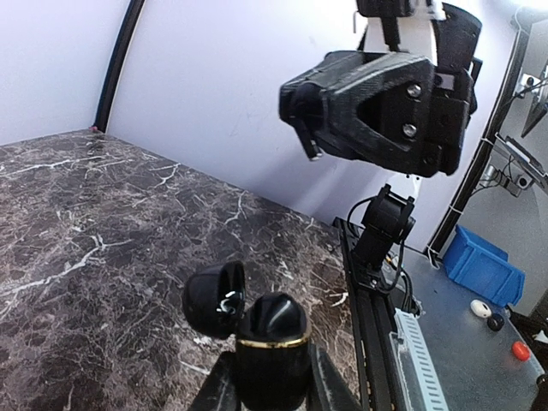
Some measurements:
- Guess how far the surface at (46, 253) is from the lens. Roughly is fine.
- 26 cm.
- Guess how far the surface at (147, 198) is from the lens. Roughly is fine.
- 47 cm.
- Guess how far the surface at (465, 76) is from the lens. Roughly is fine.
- 13 cm.
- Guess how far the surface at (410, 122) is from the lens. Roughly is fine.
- 14 cm.
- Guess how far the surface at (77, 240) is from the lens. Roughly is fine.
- 30 cm.
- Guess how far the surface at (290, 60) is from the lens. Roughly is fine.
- 64 cm.
